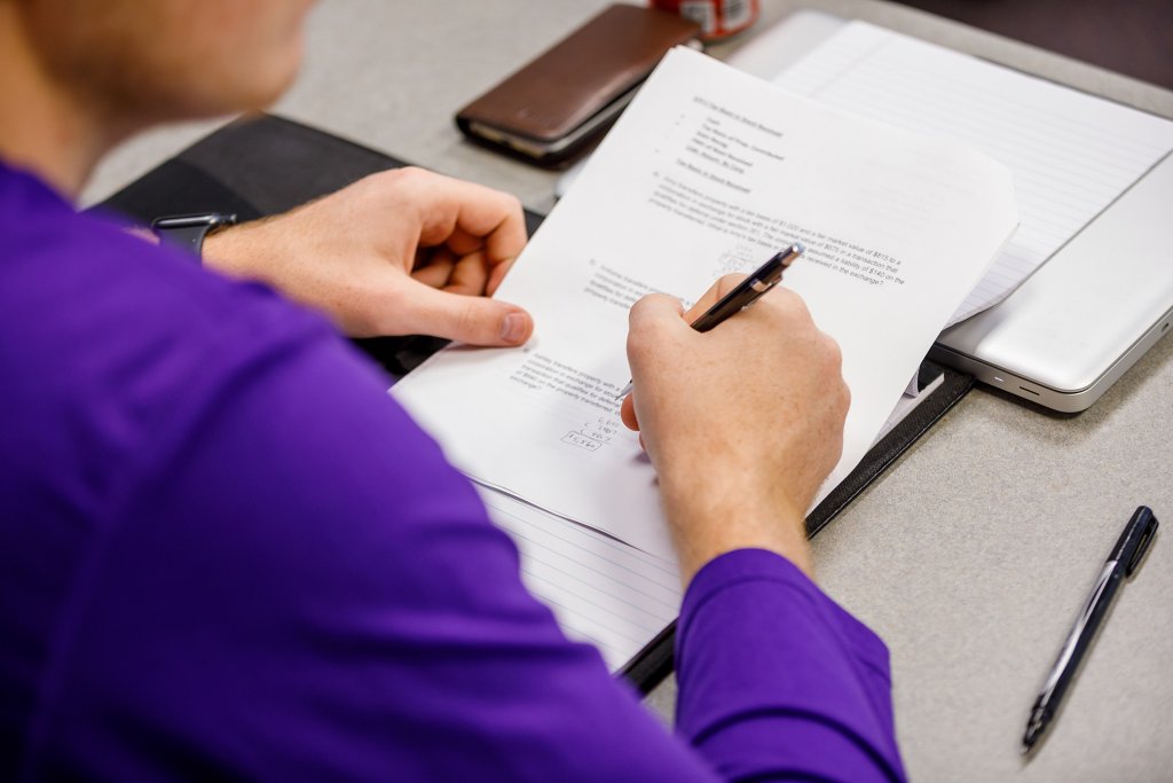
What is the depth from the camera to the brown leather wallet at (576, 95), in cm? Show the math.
Edges: (495, 150), (685, 18)
Actual size across the view ~ 14.1 cm
Size in pixels = sqrt((685 - 495)**2 + (150 - 18)**2) = 231 px
Focal length ~ 3040 px
Distance from the camera = focal length * actual size / size in pixels = 3040 * 14.1 / 231 = 185.6 cm
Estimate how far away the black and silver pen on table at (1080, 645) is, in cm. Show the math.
Edges: (1152, 511), (1021, 748)
Actual size across the view ~ 13.5 cm
Size in pixels = sqrt((1152 - 1021)**2 + (748 - 511)**2) = 271 px
Distance from the camera = focal length * actual size / size in pixels = 3040 * 13.5 / 271 = 151.4 cm
